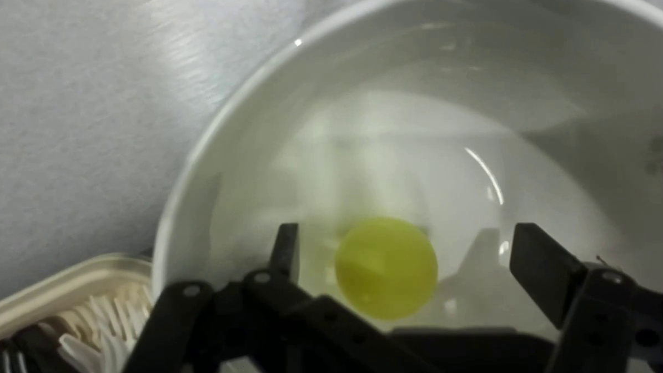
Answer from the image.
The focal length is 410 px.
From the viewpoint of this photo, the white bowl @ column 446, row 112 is 16.3 centimetres away.
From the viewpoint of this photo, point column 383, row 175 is 17.3 centimetres away.
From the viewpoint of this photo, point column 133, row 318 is 18.3 centimetres away.
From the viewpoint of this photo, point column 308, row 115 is 14.7 centimetres away.
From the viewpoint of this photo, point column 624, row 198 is 15.1 centimetres away.
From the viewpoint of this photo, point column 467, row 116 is 16.3 centimetres away.
